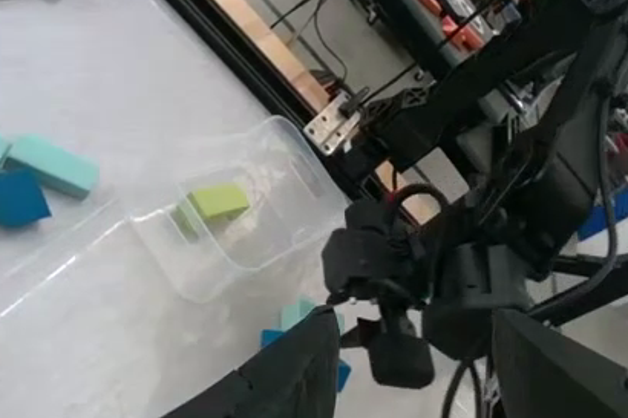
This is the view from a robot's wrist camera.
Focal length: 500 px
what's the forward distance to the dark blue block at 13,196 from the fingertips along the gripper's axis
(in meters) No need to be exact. 0.24 meters ahead.
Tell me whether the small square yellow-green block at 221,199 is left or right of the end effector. That's left.
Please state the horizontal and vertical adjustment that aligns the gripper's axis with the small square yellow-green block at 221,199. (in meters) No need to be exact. To center the small square yellow-green block at 221,199 on the tool axis, the gripper moves 0.16 meters left and 0.07 meters down.
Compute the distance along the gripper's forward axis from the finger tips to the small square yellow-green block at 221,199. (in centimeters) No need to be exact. Approximately 37 centimeters.
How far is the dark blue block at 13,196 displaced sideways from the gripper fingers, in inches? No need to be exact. 10 inches left to line up with the dark blue block at 13,196.
